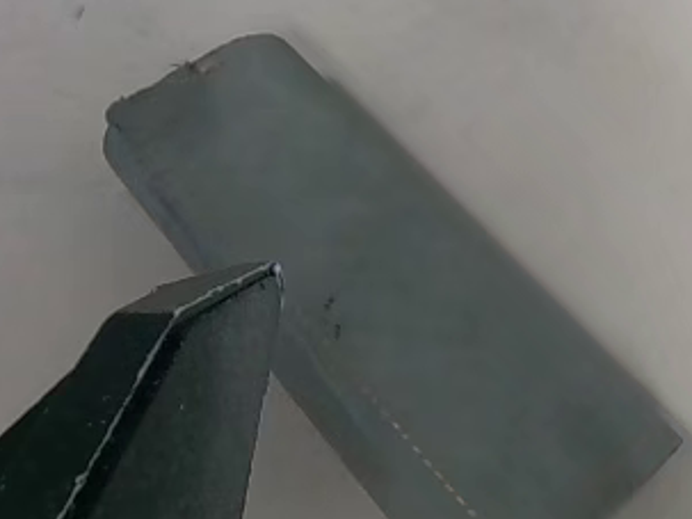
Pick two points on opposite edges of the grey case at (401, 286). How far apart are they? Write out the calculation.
Physical size: about 5.7 cm
Edge pixels: (284, 382), (478, 225)
Apparent size = sqrt((478 - 284)^2 + (382 - 225)^2) = 250 px
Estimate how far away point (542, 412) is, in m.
0.187
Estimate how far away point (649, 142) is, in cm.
24.5
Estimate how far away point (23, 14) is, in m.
0.259
